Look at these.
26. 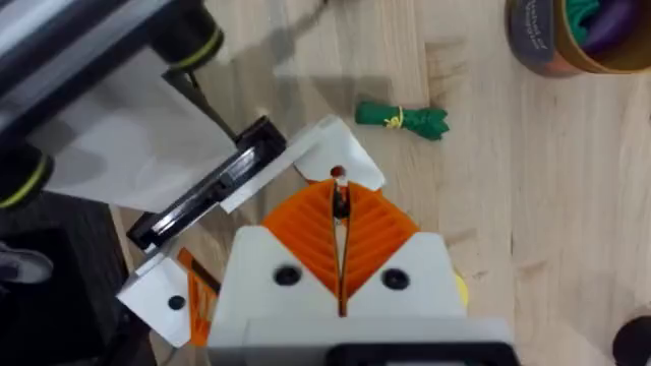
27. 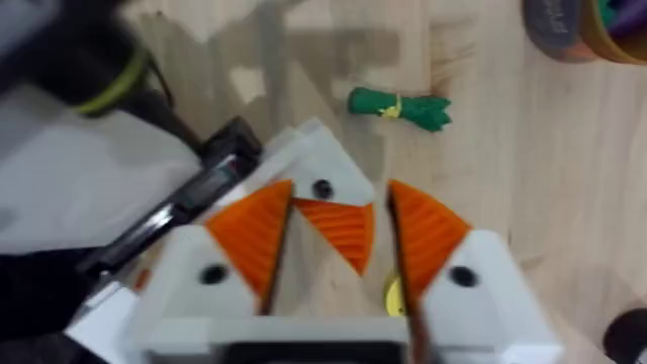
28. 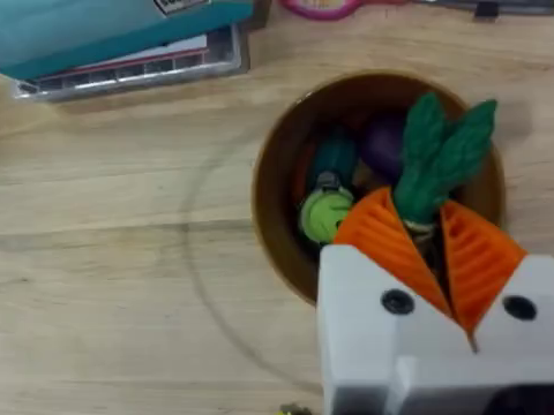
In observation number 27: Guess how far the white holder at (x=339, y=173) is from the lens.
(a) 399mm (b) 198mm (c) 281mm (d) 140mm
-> b
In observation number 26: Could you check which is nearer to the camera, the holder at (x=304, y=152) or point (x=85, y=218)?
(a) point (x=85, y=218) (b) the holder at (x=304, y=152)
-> b
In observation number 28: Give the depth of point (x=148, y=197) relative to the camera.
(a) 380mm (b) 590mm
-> a
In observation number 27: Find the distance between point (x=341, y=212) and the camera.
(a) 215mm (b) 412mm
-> a
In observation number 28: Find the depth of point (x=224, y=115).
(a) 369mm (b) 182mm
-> a
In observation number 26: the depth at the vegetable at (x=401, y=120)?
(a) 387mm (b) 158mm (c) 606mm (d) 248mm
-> a
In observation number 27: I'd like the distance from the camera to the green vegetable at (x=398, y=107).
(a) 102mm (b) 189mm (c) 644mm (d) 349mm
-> d
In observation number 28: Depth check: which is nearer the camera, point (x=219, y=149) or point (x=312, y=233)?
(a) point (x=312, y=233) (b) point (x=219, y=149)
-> a
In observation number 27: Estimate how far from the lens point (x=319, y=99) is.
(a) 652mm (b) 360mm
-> b
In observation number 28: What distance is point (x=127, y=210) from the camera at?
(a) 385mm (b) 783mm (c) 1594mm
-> a
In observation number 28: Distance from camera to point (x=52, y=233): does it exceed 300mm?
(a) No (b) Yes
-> b
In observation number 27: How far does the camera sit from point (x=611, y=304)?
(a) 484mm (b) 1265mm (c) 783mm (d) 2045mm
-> a
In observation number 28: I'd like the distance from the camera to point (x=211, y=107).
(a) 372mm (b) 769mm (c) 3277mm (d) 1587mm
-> a
